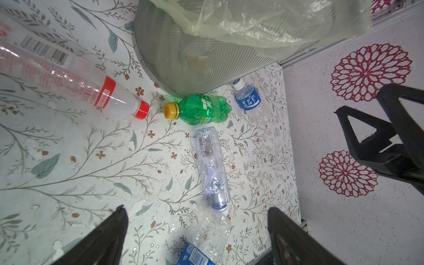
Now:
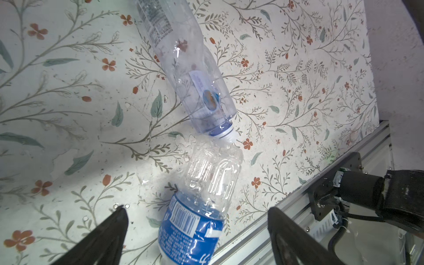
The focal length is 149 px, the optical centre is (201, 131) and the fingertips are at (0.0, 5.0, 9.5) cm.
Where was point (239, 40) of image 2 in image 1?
[232, 154]
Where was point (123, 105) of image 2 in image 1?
[174, 178]
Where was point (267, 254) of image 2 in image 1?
out of view
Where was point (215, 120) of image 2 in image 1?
[215, 198]
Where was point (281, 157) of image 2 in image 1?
[245, 232]
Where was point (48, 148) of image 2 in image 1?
[133, 196]
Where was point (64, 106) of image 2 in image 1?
[148, 173]
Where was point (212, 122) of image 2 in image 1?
[213, 199]
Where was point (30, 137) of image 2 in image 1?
[128, 187]
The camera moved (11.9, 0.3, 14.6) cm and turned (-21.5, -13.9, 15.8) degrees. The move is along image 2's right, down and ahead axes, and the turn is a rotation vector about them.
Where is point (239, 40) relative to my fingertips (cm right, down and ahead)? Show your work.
Same point in image 1: (232, 154)
Lens distortion: small, but non-square pixels can throw off triangulation
Depth by eye ≈ 23.0 cm
Right of the camera ≈ 6.0 cm
Down from the camera ≈ -13.2 cm
Offset = (right, down, depth) - fingertips = (6.0, -13.2, 23.0) - (0.0, 5.0, 9.5) = (6.0, -18.2, 13.5) cm
Would closing now pinch that exact spot? no
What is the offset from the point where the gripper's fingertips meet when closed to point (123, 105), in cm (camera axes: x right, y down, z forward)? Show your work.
Same point in image 1: (174, 178)
Lens distortion: small
Corrected for the turn = (174, 178) rotated by (21.5, 13.9, -15.8) degrees = (216, 121)
Shift in x = 216 - 123 = 93 px
Pixels from centre = 216 - 201 = 15 px
Depth = (focal length * move right - pixels from centre * move ahead) / shift = (149 * 11.9 - 15 * 14.6) / 93 = (1773.1 - 219) / 93 = 1554.1 / 93 = 16.7 cm
Right of the camera ≈ -8.7 cm
Down from the camera ≈ -2.7 cm
Offset = (right, down, depth) - fingertips = (-8.7, -2.7, 16.7) - (0.0, 5.0, 9.5) = (-8.7, -7.7, 7.2) cm
Would closing now pinch that exact spot? no
